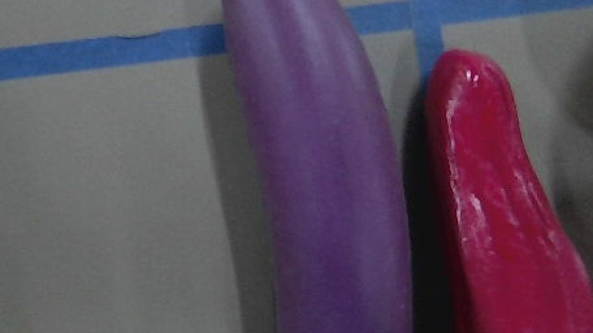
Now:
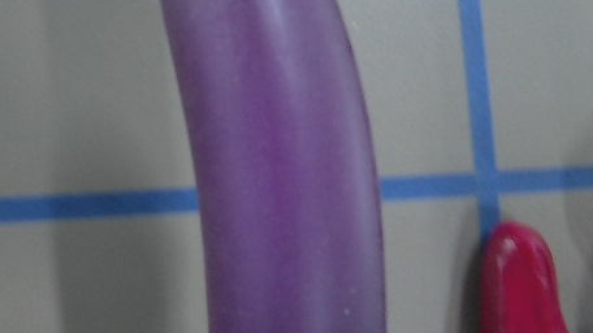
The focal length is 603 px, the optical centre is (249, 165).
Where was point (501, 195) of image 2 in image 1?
[444, 27]
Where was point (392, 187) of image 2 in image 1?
hidden
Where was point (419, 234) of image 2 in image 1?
hidden
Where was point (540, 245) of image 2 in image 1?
[495, 73]
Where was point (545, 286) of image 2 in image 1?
[502, 118]
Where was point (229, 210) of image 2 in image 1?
moved
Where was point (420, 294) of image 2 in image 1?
hidden
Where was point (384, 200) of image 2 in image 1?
hidden
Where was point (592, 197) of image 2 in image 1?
[556, 20]
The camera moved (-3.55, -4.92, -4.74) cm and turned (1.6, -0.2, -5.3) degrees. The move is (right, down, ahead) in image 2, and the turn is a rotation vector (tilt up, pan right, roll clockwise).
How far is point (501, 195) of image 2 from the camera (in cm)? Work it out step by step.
In image 1: (444, 27)
Lens distortion: small
Without the rotation = (444, 27) rotated by (-1.6, 0.2, 5.3) degrees = (456, 63)
Shift in y = 63 - 195 = -132 px
Pixels from centre = 63 - 165 = -102 px
Depth = (focal length · move down - pixels from centre · move ahead) / shift = (603 · (-4.92) - (-102) · (-4.74)) / (-132) = (-2966.76 - 483.48) / (-132) = -3450.24 / (-132) = 26.1 cm
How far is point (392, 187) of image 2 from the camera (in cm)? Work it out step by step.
In image 1: hidden, so can't triangulate
Depth ≈ 25.5 cm
